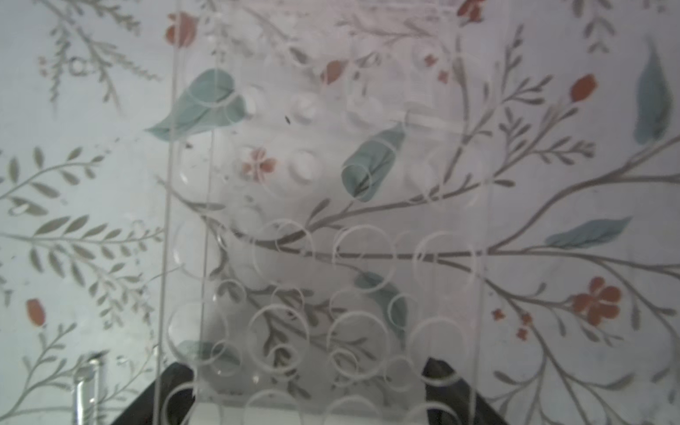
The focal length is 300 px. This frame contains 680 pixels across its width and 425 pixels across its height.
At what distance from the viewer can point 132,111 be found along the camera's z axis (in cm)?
9.4

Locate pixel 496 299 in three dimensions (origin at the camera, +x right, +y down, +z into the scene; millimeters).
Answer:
(53, 28, 108)

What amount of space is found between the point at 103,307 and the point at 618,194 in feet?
0.596

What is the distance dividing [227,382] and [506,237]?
0.353 ft

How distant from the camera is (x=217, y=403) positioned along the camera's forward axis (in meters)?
0.100

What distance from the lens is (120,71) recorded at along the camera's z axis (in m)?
0.093

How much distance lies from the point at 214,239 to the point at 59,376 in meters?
0.073

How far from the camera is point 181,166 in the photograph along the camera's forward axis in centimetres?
9.6

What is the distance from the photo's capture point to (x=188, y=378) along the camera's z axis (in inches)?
3.47

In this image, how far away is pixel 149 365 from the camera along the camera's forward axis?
0.098 m

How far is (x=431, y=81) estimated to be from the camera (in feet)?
0.336

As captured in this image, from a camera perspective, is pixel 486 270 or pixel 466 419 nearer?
pixel 466 419

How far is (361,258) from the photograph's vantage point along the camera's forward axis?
103mm

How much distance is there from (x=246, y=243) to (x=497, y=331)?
9.2cm

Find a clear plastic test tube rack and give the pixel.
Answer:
(319, 236)

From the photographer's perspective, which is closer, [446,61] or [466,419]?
[466,419]

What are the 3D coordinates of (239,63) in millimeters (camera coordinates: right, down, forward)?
(-34, -47, 96)
